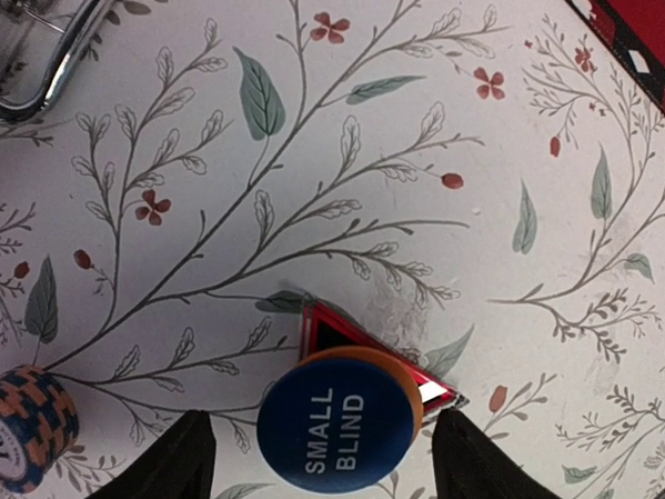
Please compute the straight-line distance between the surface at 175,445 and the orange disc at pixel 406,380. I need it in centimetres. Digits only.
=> 7.0
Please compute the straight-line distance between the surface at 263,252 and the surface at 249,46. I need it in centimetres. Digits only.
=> 7.1
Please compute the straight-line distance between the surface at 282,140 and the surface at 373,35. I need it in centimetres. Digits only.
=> 5.1
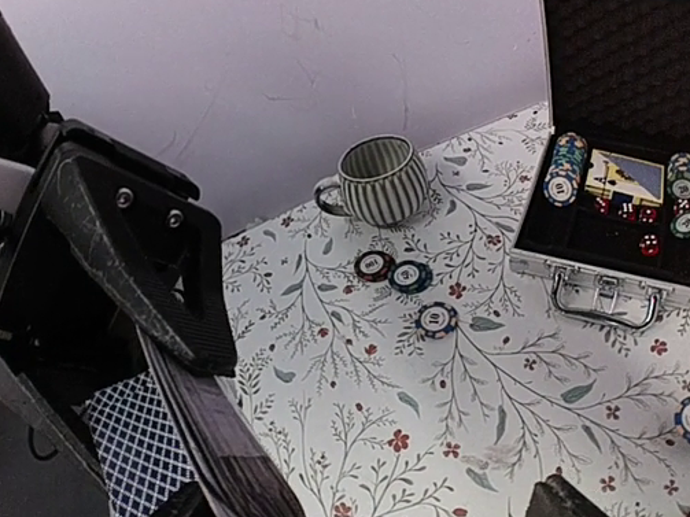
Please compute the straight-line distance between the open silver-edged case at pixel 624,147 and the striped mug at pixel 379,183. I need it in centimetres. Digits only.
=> 30.0
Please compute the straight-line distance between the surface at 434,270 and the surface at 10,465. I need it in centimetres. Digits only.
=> 59.8
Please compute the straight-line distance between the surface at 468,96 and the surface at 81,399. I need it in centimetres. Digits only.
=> 66.0
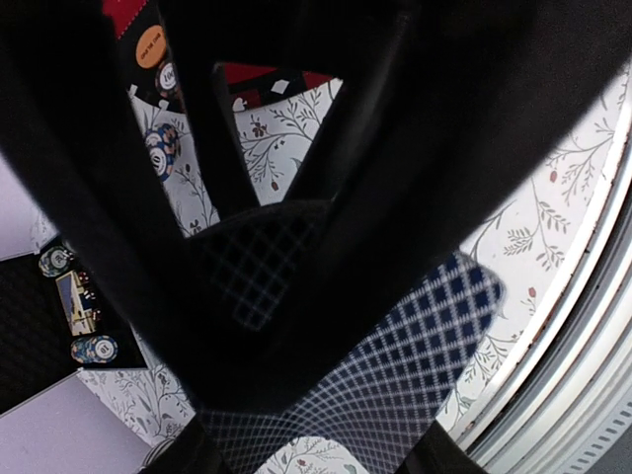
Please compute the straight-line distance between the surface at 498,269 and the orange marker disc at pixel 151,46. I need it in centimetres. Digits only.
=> 38.9
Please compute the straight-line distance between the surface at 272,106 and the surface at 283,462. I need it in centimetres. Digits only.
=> 38.5
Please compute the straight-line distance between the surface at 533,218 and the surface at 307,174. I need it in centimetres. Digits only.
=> 20.7
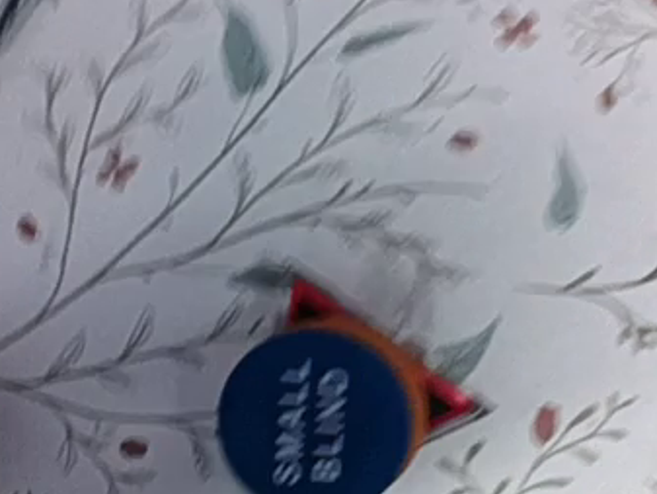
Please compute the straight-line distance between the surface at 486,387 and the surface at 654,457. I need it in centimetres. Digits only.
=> 5.8
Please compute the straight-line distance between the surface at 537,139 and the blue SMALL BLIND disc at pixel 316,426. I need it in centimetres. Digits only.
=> 10.4
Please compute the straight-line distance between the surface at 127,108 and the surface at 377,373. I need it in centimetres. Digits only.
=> 10.7
